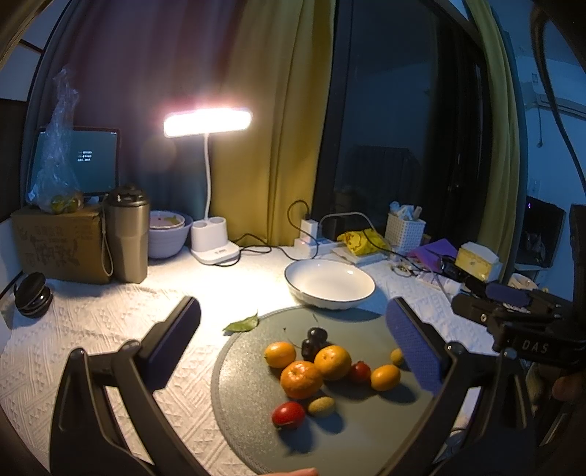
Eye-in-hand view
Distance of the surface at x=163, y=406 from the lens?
Its depth is about 6.0 inches.

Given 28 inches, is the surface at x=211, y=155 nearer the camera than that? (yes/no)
yes

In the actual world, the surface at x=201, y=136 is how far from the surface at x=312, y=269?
Around 15.1 inches, point to point.

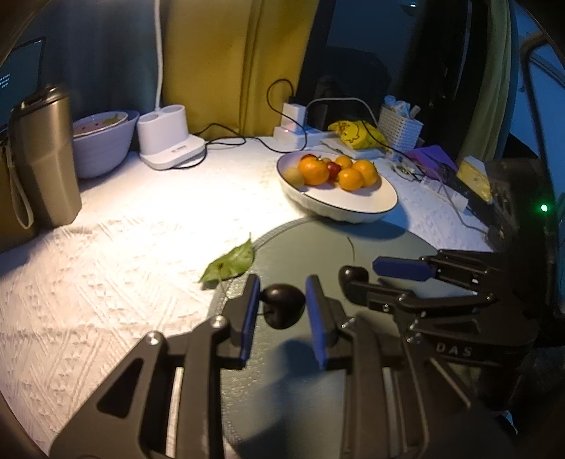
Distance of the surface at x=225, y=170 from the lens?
Its depth is about 12.2 inches.

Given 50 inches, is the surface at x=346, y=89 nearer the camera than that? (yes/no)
yes

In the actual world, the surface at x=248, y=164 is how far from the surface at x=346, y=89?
Around 17.6 inches, point to point.

